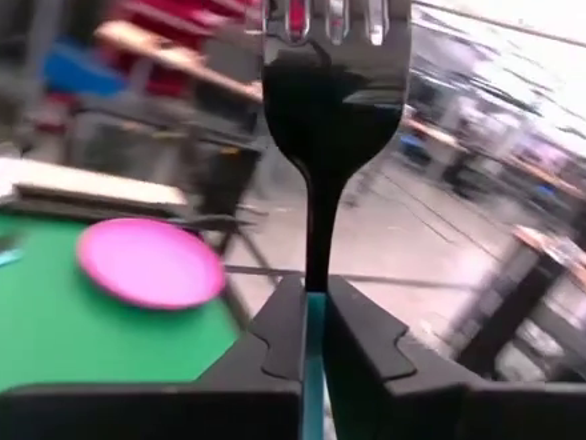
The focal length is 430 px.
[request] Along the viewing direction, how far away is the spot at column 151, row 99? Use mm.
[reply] Approximately 3567 millimeters.
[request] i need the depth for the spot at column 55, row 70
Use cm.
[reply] I'd say 251 centimeters.
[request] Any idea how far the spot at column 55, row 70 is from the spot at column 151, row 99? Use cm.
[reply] Estimated: 109 centimeters.
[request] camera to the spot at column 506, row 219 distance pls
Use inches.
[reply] Approximately 199 inches.
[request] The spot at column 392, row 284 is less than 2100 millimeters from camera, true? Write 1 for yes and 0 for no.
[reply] 0
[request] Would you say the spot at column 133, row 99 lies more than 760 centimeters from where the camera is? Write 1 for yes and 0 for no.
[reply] 0
